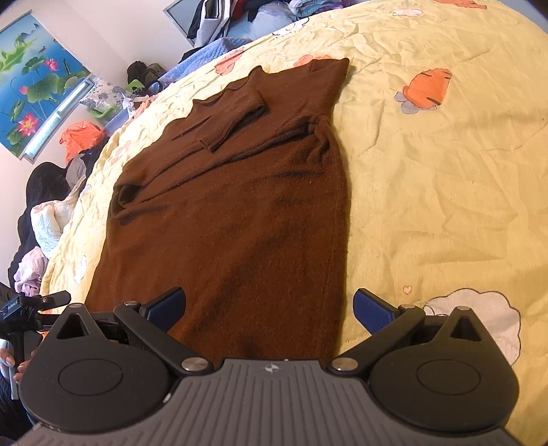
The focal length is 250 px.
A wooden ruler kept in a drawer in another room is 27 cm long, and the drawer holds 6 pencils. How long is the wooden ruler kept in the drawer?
27 cm

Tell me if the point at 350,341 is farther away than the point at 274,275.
No.

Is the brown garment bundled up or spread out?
The brown garment is spread out flat.

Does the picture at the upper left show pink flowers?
Yes, it does

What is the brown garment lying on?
A yellow patterned sheet

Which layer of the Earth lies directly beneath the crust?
The mantle

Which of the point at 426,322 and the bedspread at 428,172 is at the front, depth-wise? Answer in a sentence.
In the comparison between the point at 426,322 and the bedspread at 428,172, the closer to the camera is the point at 426,322.

